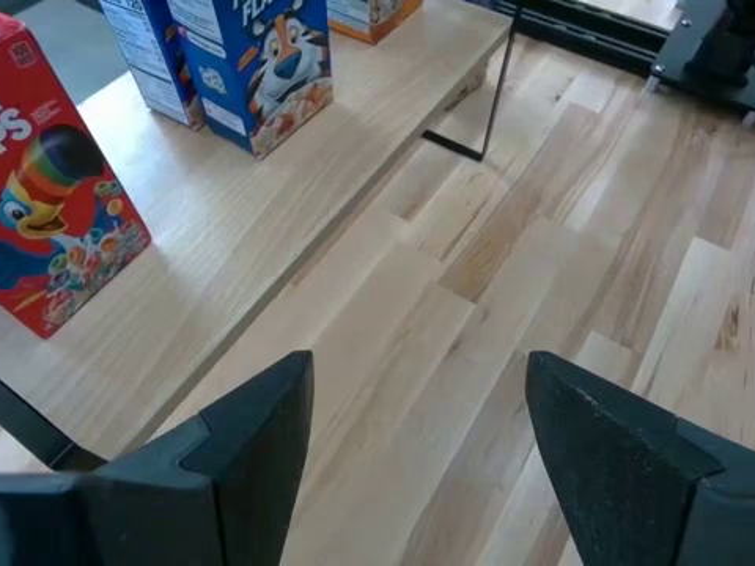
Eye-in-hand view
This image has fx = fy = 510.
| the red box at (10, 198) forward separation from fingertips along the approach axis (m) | 0.10 |
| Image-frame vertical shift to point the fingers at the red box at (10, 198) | up |
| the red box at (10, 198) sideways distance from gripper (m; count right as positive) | -0.15 |
